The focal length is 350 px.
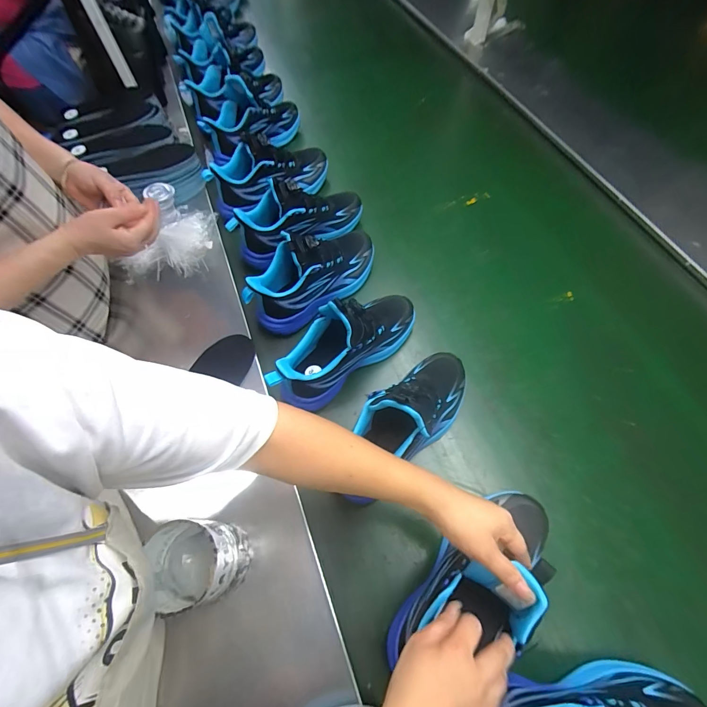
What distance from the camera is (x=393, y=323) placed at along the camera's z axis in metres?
0.556

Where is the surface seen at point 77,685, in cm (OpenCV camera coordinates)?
(-15.1, 18.2, 19.4)

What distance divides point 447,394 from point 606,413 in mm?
259

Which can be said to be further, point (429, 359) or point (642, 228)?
point (642, 228)

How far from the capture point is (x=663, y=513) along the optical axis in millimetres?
478

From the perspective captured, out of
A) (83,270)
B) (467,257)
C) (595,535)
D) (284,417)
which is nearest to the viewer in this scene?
(284,417)

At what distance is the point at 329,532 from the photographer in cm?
47.5

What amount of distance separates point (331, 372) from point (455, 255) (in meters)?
0.387

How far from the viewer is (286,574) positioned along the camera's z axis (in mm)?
492

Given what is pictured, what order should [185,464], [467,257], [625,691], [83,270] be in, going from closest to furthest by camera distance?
[185,464] → [625,691] → [83,270] → [467,257]

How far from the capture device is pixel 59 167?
0.548m

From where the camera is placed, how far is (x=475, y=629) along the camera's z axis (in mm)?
304

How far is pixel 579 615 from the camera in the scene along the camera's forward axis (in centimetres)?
43.1

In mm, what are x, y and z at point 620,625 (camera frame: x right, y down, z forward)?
(324, 330, 428)

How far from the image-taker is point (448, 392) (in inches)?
19.96

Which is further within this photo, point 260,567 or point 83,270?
point 83,270

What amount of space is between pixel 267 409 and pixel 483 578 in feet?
0.925

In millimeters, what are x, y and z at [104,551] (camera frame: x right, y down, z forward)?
(-158, 125, 224)

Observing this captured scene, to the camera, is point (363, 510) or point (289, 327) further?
point (289, 327)

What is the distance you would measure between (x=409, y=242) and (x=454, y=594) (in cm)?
60.0

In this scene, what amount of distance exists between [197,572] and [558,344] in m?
0.616

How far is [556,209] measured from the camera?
814 mm

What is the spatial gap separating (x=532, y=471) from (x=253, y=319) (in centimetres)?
49.2
